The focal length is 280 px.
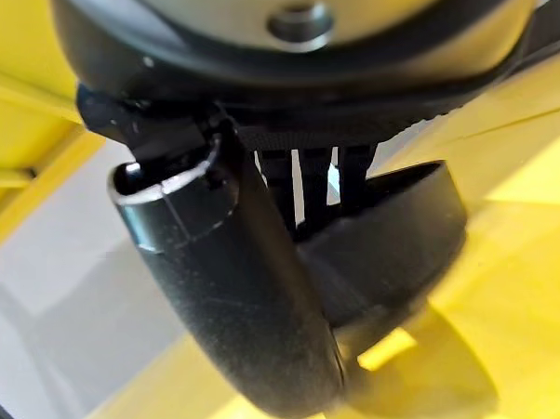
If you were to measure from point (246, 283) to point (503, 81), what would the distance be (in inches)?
16.12

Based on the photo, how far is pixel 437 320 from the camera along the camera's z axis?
0.334 feet

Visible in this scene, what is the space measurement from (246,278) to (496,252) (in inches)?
4.29

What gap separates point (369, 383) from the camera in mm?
100

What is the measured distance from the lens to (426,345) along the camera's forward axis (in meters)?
0.098

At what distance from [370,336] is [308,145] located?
7.1 cm

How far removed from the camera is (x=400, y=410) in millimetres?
86

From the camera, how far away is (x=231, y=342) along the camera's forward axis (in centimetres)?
6.7

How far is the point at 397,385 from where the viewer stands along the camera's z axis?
0.308 ft

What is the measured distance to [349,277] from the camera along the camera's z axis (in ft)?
0.307

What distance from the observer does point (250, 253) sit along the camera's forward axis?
0.203 ft

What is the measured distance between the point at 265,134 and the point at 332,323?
66 millimetres

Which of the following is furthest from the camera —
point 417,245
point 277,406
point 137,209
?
point 417,245

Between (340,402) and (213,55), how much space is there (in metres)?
0.114

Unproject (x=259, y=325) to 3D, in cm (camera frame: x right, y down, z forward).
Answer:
(-0.5, 2.8, 6.7)

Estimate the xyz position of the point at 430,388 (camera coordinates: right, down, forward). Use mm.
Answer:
(47, 56, 86)

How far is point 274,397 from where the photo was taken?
0.075 metres

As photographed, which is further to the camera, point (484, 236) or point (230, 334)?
point (484, 236)

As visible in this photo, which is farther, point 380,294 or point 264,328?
point 380,294

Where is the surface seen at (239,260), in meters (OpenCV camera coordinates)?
(-0.009, 0.011, 0.061)

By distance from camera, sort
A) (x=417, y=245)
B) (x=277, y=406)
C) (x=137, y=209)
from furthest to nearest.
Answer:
(x=417, y=245)
(x=277, y=406)
(x=137, y=209)

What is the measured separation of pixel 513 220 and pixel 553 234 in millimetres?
21
